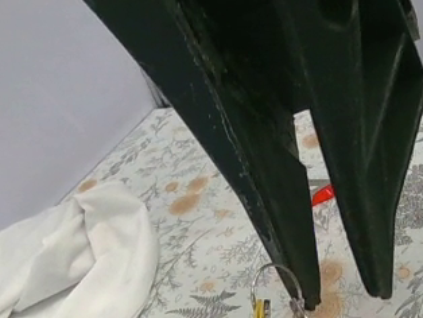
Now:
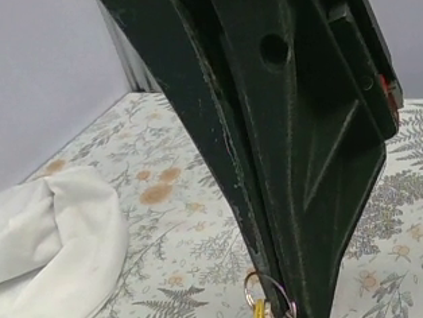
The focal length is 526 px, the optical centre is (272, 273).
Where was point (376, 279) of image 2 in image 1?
[410, 270]
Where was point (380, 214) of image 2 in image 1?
[410, 204]
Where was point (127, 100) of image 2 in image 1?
[153, 116]
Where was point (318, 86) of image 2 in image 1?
moved
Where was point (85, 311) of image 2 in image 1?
out of view
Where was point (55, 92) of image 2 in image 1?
[83, 114]
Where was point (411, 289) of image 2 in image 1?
out of view
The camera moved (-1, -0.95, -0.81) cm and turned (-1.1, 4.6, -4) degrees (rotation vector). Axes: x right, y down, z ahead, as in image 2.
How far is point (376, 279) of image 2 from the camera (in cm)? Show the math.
Match in image 1: (410, 270)
Lens distortion: small
With the camera's turn undone = (410, 270) rotated by (1.1, -4.6, 4) degrees = (366, 268)
Parallax in y = 268 - 279 = -11 px
Pixels from centre = 268 - 273 = -5 px
Depth = (focal length · move down - pixels from centre · move ahead) / parallax = (526 · (-0.95) - (-5) · (-0.81)) / (-11) = (-499.7 - 4.05) / (-11) = -503.75 / (-11) = 45.8 cm
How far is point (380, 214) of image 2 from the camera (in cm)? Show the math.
Match in image 1: (410, 204)
Lens distortion: small
With the camera's turn undone = (410, 204) rotated by (1.1, -4.6, 4) degrees = (371, 203)
Parallax in y = 203 - 214 = -11 px
Pixels from centre = 203 - 273 = -70 px
Depth = (focal length · move down - pixels from centre · move ahead) / parallax = (526 · (-0.95) - (-70) · (-0.81)) / (-11) = (-499.7 - 56.7) / (-11) = -556.4 / (-11) = 50.6 cm
